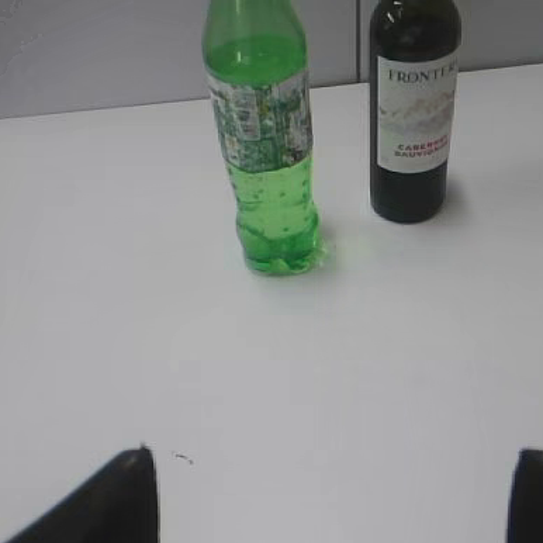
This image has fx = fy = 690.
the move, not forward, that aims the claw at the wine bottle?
right by 58 mm, then up by 41 mm
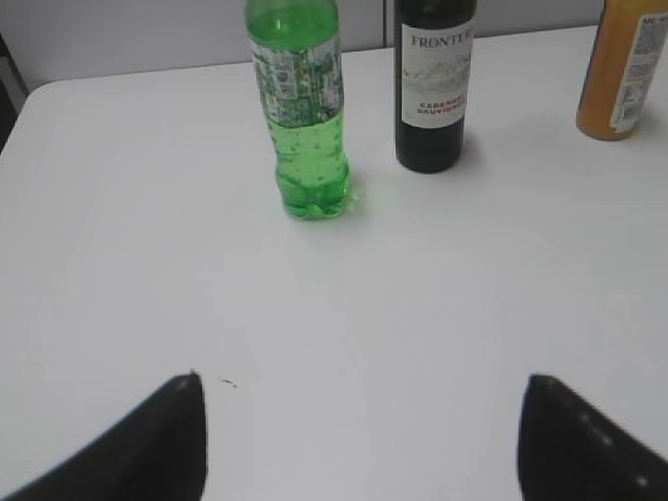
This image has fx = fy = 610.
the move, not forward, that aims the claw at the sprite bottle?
left by 37 mm, then up by 16 mm
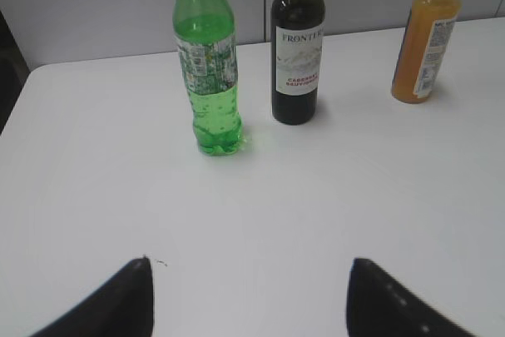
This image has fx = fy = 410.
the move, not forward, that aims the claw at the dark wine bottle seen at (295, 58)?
right by 57 mm, then up by 39 mm
